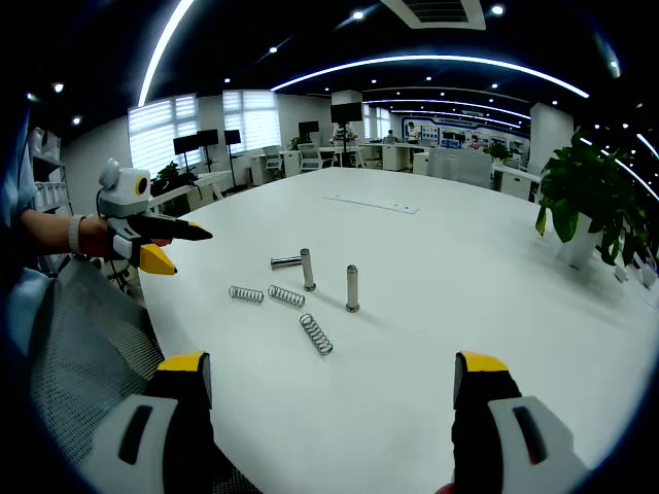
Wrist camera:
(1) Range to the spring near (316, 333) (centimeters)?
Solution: 21.9 cm.
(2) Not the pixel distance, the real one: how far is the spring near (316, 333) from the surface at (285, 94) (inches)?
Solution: 242.0 in.
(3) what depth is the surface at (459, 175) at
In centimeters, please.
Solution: 114.4 cm.
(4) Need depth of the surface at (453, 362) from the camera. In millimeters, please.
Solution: 176 mm.
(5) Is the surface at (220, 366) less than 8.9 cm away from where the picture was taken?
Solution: No.
